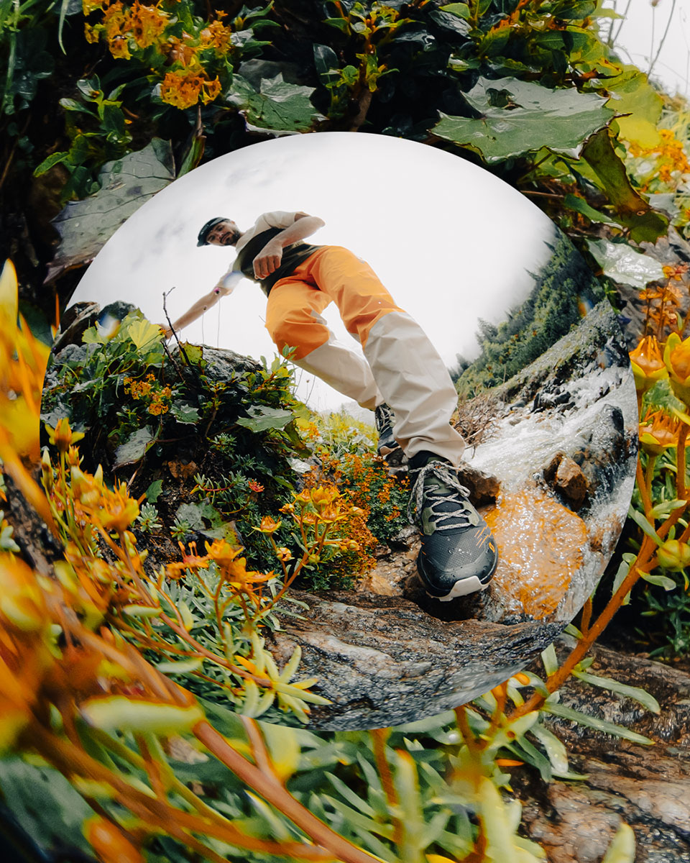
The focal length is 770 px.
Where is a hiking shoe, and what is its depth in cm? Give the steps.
Pixel: (448, 531)
Edge pixels: (426, 452), (466, 594)
Apparent span = sqrt((466 - 426)^2 + (594 - 452)^2) = 148 px
Actual span: about 24.0 cm
Distance from the camera = focal length * actual span / apparent span = 770 * 24.0 / 148 = 124.9 cm
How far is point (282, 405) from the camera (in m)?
1.21
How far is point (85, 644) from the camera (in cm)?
108.6
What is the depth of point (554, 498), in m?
1.33
